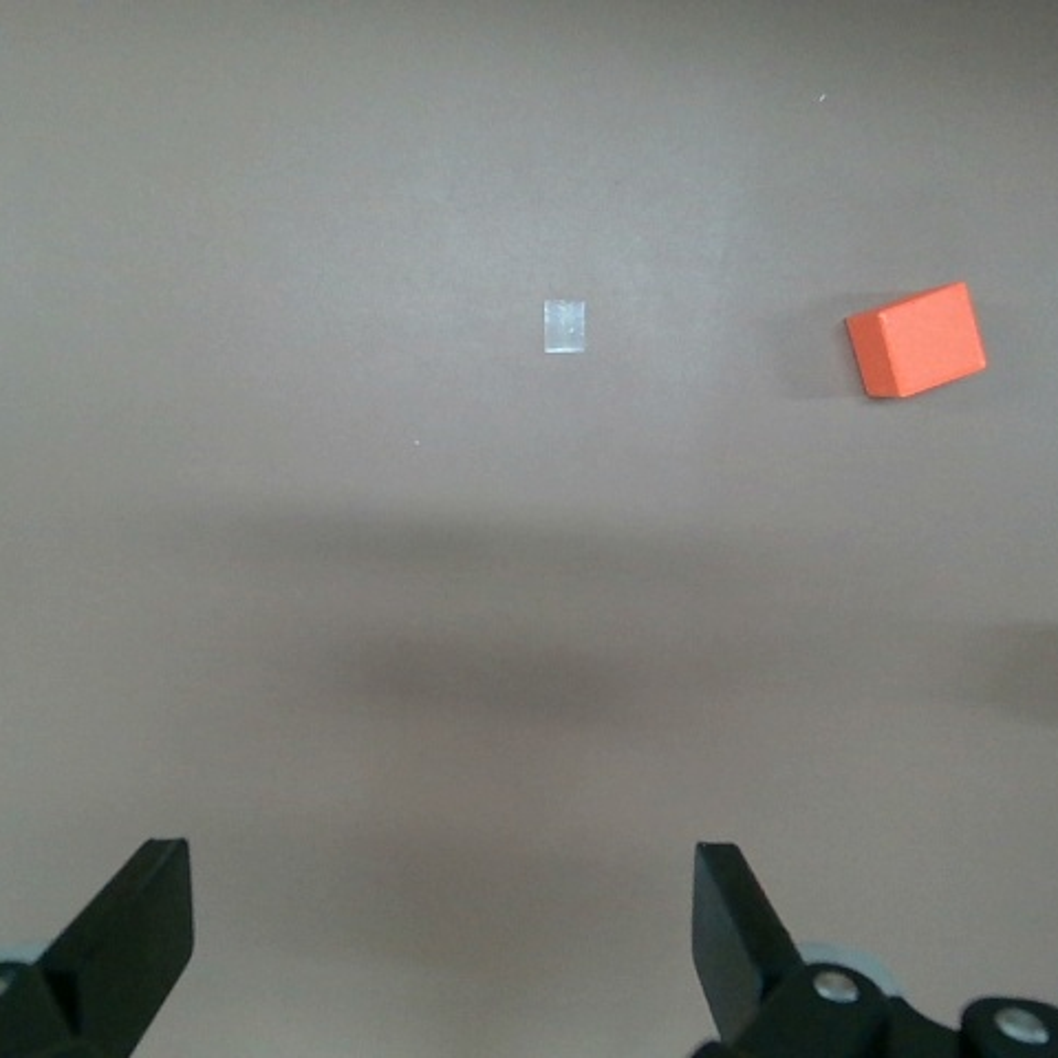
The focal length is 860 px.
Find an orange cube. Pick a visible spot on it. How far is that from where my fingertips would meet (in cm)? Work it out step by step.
Where the fingertips would meet: pixel (444, 861), depth: about 16.4 cm
Orange cube: pixel (920, 340), depth: about 46.2 cm
Ahead = object depth - fingertip depth = 46.2 - 16.4 = 29.8 cm
Right of the fingertips: about 24.0 cm
Down from the fingertips: about -17.0 cm
Total distance = sqrt(ahead^2 + right^2 + down^2) = sqrt(29.8^2 + 24.0^2 + (-17.0)^2) = 41.9 cm
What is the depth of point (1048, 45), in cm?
47.0
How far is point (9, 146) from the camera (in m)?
0.492
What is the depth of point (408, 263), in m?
0.500
